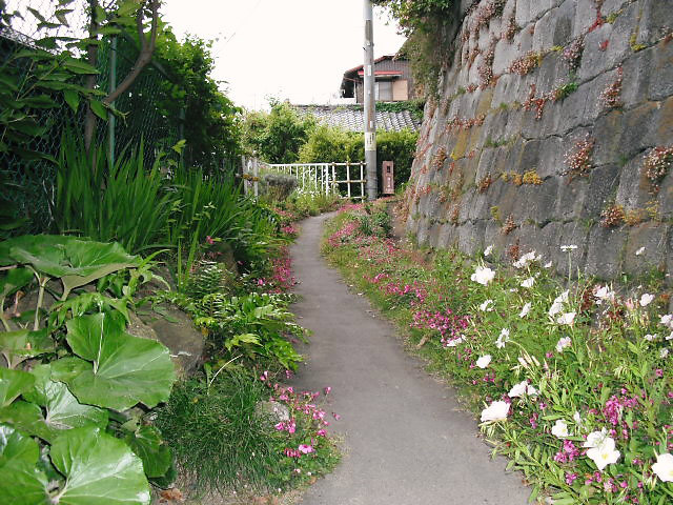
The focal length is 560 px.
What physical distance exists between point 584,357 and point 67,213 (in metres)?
2.98

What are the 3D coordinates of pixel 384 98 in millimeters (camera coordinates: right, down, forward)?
(2611, -8408, 30344)

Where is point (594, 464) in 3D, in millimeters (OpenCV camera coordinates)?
(1112, 913, 2395)

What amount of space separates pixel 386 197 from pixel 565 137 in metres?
11.4

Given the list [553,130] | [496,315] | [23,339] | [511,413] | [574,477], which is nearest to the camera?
[23,339]

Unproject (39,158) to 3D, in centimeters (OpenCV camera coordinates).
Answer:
(-152, -48, 285)

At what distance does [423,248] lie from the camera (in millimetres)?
7676

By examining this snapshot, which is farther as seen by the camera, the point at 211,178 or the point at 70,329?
the point at 211,178

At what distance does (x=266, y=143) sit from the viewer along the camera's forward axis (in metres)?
22.0

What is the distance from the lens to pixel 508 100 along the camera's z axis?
6.11 meters

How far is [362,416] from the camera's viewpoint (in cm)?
347

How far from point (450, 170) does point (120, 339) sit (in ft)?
20.0

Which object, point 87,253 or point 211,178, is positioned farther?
point 211,178

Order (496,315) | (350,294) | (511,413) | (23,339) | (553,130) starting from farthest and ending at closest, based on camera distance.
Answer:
(350,294) > (553,130) > (496,315) > (511,413) > (23,339)

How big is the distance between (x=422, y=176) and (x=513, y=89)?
309 centimetres

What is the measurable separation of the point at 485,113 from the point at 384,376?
12.9 ft

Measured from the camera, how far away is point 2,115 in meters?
2.44

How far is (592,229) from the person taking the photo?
13.7 ft

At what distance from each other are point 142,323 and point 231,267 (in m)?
2.45

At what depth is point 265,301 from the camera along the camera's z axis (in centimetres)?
378

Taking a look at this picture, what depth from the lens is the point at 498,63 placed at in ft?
21.6

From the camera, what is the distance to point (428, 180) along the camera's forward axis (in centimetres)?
847

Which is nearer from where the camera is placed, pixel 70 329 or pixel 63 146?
pixel 70 329
